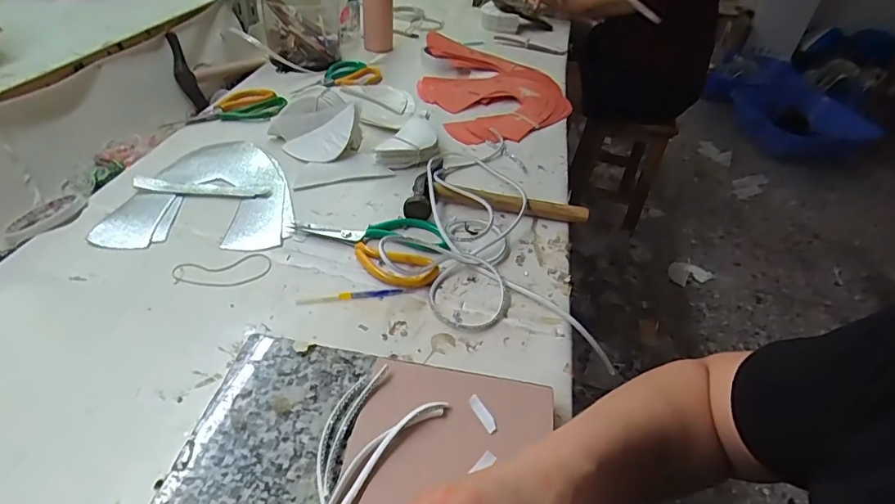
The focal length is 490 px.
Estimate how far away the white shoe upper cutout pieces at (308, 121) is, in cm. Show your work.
Opposite edges: (267, 131), (362, 131)
True span across the view ≈ 13.9 cm
Span in pixels = 362 − 267 = 95 px
Depth = focal length × true span ÷ span in pixels = 490 × 13.9 ÷ 95 = 71.7 cm
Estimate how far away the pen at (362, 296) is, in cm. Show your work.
Opposite edges: (296, 301), (410, 291)
True span across the view ≈ 12.2 cm
Span in pixels = √((410 − 296)² + (301 − 291)²) = 114 px
Depth = focal length × true span ÷ span in pixels = 490 × 12.2 ÷ 114 = 52.4 cm
